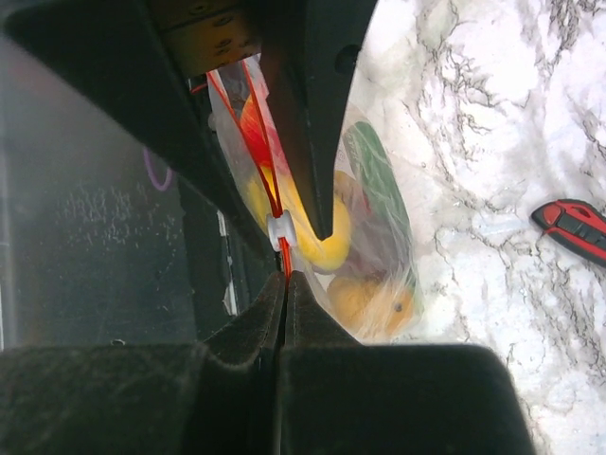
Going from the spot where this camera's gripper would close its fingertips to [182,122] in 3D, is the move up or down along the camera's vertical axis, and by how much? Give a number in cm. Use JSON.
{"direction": "up", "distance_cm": 4.7}

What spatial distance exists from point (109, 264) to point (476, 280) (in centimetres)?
47.7

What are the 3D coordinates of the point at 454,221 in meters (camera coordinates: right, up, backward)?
(0.148, 0.008, -0.369)

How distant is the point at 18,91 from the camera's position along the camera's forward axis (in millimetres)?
624

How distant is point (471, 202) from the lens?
365 mm

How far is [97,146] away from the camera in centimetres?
54.9

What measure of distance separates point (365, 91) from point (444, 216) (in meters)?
0.16

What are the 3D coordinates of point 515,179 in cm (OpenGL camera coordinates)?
(20.0, 4.8, -35.2)

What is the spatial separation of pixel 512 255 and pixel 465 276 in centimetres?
4.7

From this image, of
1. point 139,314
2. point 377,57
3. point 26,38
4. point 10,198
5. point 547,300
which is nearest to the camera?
point 26,38

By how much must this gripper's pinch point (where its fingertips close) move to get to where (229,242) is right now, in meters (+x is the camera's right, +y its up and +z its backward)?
(-0.087, 0.004, -0.310)

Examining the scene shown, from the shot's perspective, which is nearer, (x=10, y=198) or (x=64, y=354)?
(x=64, y=354)

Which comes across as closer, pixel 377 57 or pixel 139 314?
pixel 377 57

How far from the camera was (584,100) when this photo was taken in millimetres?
335

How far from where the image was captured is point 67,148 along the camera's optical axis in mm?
572

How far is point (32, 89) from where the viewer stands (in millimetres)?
611

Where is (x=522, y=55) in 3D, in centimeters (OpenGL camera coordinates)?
(21.0, 16.8, -35.6)

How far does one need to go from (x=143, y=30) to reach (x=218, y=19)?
3.7cm

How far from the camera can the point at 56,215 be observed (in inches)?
22.68

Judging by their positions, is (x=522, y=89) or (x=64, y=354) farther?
(x=522, y=89)

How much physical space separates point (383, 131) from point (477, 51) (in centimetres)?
12.0

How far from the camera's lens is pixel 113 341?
1.692 feet

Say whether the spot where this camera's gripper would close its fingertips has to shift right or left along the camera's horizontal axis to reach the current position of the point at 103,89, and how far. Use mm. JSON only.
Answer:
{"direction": "left", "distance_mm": 36}

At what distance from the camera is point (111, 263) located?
20.75 inches

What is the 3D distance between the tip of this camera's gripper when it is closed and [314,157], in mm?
52

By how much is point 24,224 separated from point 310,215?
2.123 feet

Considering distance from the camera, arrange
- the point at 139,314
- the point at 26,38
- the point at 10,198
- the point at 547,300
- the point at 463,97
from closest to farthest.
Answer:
the point at 26,38, the point at 547,300, the point at 463,97, the point at 139,314, the point at 10,198
